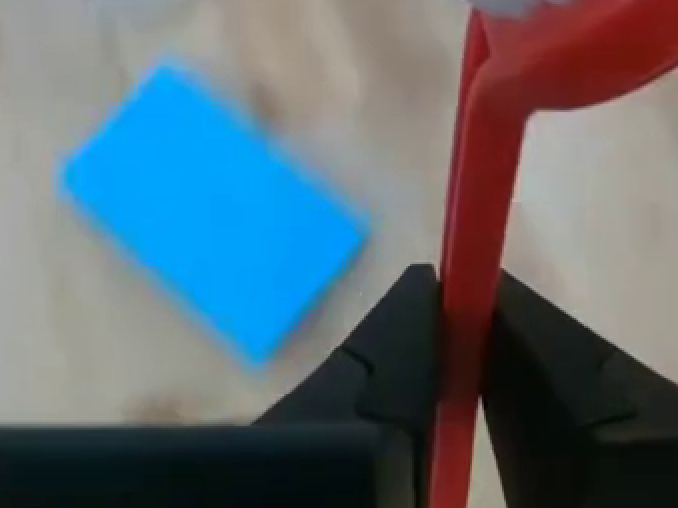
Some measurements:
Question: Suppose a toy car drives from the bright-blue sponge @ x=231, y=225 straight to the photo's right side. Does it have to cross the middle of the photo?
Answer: Yes

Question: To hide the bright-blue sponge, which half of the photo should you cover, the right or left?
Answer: Left

